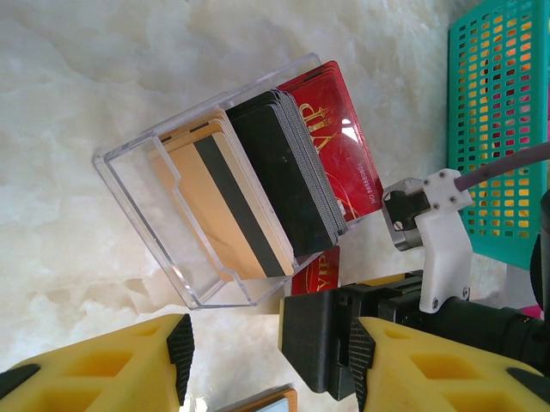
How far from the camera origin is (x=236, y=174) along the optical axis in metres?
0.17

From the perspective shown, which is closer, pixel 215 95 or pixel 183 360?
pixel 183 360

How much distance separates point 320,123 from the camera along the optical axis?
0.19 metres

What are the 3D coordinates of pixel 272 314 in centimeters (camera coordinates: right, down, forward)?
(0.3, 7.8, 24.8)

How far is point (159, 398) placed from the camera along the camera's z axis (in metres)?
0.07

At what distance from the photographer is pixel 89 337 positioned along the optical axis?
172 millimetres

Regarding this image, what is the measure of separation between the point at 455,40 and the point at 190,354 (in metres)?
0.47

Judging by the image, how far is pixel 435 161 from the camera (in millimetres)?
402

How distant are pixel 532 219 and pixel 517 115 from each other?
0.353 ft

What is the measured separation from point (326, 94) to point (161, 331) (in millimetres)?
150

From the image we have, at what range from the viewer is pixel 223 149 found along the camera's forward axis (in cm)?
16.1

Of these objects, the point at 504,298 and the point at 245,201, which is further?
the point at 504,298

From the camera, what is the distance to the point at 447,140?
0.42 metres

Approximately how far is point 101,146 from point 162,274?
78 mm

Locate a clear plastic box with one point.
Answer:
(138, 185)

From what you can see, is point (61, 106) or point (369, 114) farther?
point (369, 114)

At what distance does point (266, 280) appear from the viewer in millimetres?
244

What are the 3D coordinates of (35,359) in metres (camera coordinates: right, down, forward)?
(-0.047, 0.030, 0.067)
